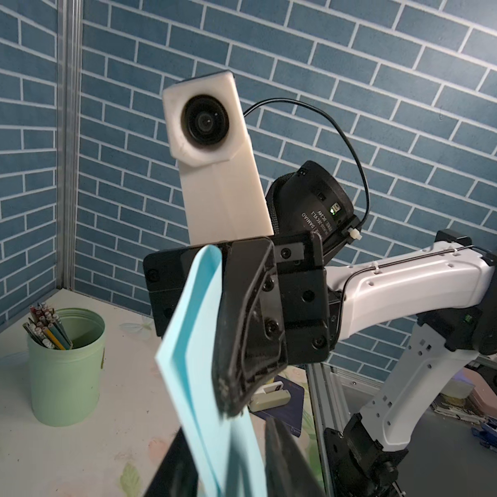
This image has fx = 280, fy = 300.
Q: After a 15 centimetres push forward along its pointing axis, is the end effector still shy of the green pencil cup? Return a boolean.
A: true
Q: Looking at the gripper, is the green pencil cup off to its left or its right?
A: left
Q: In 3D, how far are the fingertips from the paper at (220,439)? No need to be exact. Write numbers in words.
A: two centimetres
